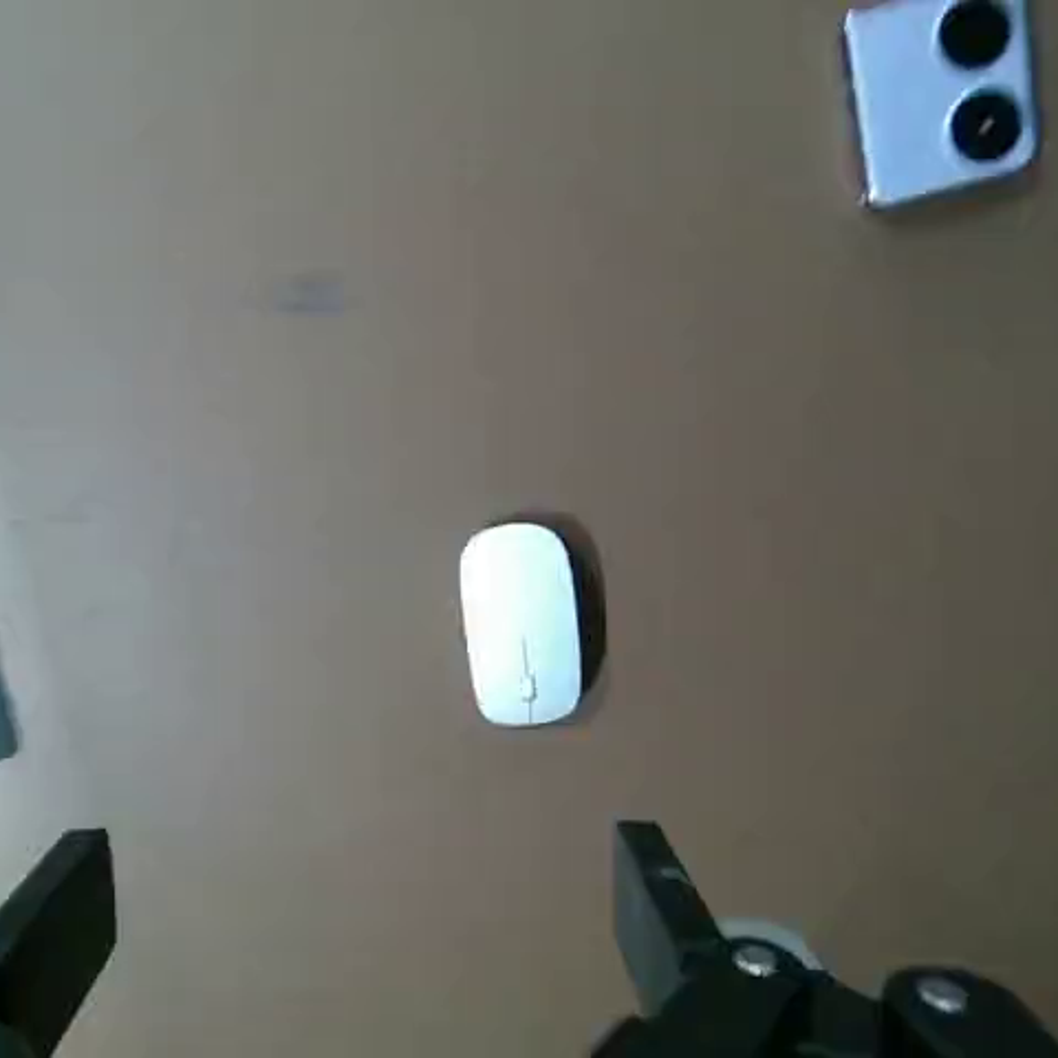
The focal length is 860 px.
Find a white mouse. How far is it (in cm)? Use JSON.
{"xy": [514, 567], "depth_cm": 44.8}
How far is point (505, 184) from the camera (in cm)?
41.1
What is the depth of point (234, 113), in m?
0.407
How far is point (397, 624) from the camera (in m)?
0.466
